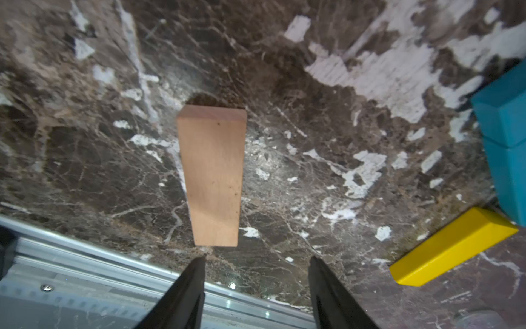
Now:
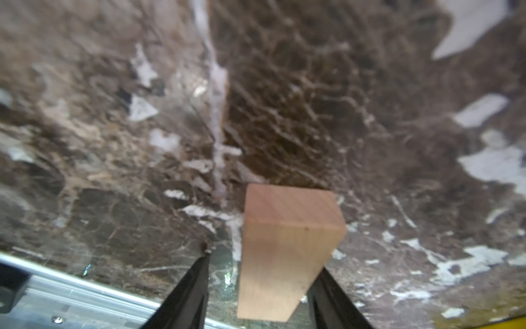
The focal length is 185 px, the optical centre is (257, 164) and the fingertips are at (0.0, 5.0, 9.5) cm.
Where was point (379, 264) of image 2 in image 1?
[298, 181]
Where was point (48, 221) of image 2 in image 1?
[28, 166]
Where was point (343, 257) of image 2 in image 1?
[268, 177]
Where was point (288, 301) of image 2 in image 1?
[230, 217]
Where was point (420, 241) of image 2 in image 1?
[317, 152]
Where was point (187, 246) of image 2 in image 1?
[144, 181]
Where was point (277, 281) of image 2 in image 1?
[214, 188]
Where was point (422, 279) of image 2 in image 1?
[339, 195]
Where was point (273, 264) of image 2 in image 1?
[205, 166]
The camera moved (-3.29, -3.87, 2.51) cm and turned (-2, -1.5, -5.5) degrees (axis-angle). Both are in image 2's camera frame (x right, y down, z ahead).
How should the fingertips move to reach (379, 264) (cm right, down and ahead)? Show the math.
In image 1: (298, 181)
Lens distortion: small
With the camera's turn undone = (298, 181) rotated by (2, 1.5, 5.5) degrees = (301, 179)
Shift in y = 179 - 264 = -85 px
Pixels from centre = 179 - 164 = 15 px
Depth = (focal length * move down - pixels from centre * move ahead) / shift = (185 * (-3.87) - 15 * 2.51) / (-85) = (-715.95 - 37.65) / (-85) = -753.6 / (-85) = 8.9 cm
Right of the camera: about 5.9 cm
Down from the camera: about 4.5 cm
From the fingertips = (right, down, depth) - fingertips = (5.9, 4.5, 8.9) - (0.0, 5.0, 9.5) = (5.9, -0.5, -0.6) cm
Between the fingers? no
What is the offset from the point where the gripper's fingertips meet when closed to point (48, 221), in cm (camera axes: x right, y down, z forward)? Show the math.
In image 1: (28, 166)
Lens distortion: small
With the camera's turn undone = (28, 166) rotated by (2, 1.5, 5.5) degrees = (41, 138)
Shift in y = 138 - 221 = -83 px
Pixels from centre = 138 - 164 = -26 px
Depth = (focal length * move down - pixels from centre * move ahead) / shift = (185 * (-3.87) - (-26) * 2.51) / (-83) = (-715.95 - (-65.26)) / (-83) = -650.69 / (-83) = 7.8 cm
Right of the camera = (x - centre x) * depth / focal length = (48 - 257) * 7.8 / 185 = -8.8 cm
Down from the camera = (y - centre y) * depth / focal length = (221 - 164) * 7.8 / 185 = 2.4 cm
From the fingertips = (right, down, depth) - fingertips = (-8.8, 2.4, 7.8) - (0.0, 5.0, 9.5) = (-8.8, -2.6, -1.7) cm
Between the fingers? no
